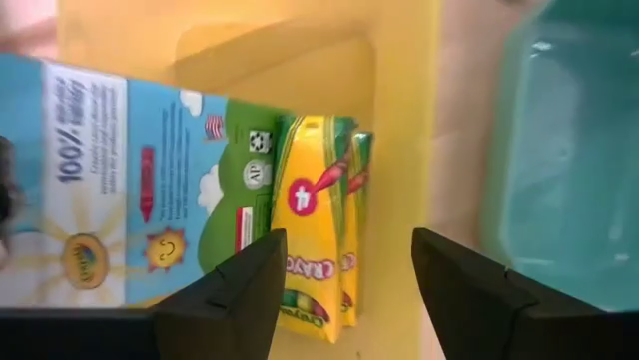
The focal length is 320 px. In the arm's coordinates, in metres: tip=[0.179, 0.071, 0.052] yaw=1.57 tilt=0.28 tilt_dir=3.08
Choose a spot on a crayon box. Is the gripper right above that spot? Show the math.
Crayon box: at (319, 225)
Going straight down, the gripper lands at: (346, 226)
Offset right in the image: about -0.011 m
Offset up in the image: about 0.000 m
Image right, in the arm's axes = (cos(yaw), sin(yaw)) = (cos(1.57), sin(1.57)) = (0.001, 1.000)
Image up, in the arm's axes = (-sin(yaw), cos(yaw)) = (-1.000, 0.001)
Move = offset right * image right + offset up * image up = -0.011 * (0.001, 1.000) + 0.000 * (-1.000, 0.001) = (0.000, -0.011) m
Goal = tip + move = (0.179, 0.071) + (0.000, -0.011) = (0.179, 0.060) m
Length of the move = sqrt(0.000^2 + (-0.011)^2) = 0.011 m
Lined up (within 0.02 m)? 0.011 < 0.02, so yes
